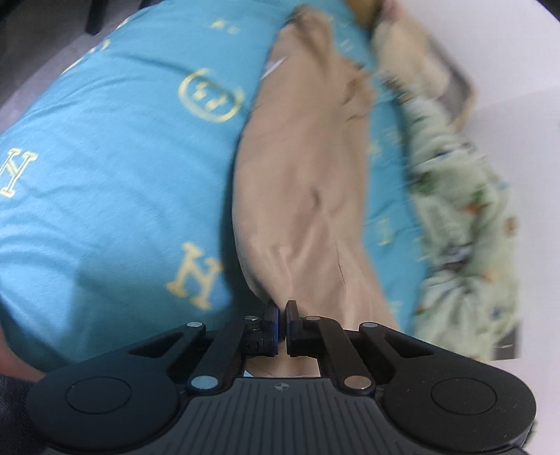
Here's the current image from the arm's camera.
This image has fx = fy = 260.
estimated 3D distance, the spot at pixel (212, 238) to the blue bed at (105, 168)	12.8 cm.
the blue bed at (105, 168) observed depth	19.1 cm.
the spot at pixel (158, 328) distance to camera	20.3 cm.
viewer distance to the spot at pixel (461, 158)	52.6 cm.
